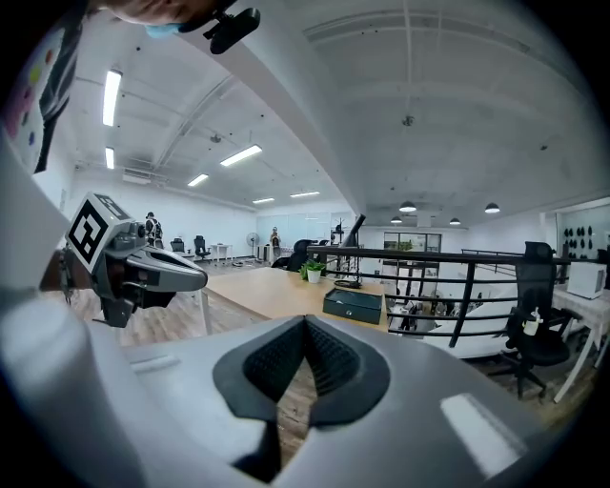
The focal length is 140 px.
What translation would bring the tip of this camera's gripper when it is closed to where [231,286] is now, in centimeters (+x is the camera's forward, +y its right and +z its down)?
(79.0, -47.9, 23.3)

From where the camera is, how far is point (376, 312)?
49.9cm

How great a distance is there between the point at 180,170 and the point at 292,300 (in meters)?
6.43

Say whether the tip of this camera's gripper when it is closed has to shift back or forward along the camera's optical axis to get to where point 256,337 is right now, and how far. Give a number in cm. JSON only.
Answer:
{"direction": "back", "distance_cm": 3.9}

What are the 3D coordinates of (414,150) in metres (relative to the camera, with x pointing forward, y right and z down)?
(2.730, 2.825, -2.395)

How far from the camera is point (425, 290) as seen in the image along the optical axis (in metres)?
5.72

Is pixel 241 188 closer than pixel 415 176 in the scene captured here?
No

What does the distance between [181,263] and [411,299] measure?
157.5cm

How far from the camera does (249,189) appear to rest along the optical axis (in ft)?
21.03

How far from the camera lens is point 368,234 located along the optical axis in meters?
6.93

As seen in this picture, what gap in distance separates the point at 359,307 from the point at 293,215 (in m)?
6.11

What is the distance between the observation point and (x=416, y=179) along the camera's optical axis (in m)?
3.90

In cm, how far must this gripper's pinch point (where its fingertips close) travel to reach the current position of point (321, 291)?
85.4

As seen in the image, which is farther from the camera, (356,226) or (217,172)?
(217,172)

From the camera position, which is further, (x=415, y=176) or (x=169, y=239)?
(x=169, y=239)

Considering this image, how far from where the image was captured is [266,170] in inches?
189.48

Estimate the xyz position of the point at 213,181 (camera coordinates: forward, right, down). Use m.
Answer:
(5.347, -3.879, -2.709)

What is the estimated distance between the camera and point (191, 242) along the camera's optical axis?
506.1 centimetres

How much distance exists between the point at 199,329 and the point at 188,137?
14.524ft

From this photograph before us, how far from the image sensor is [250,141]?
3.26m

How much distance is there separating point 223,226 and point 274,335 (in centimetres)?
731.1

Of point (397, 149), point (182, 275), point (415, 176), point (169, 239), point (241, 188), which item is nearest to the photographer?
point (182, 275)

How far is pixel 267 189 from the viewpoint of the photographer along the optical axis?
21.329 ft

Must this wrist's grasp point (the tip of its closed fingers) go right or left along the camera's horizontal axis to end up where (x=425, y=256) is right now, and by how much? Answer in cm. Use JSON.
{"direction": "right", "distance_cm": 106.0}

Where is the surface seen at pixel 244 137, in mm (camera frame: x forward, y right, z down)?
(3090, -1516, -2769)

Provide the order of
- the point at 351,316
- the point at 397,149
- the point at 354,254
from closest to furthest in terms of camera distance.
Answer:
the point at 351,316, the point at 354,254, the point at 397,149

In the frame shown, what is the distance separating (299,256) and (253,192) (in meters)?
6.37
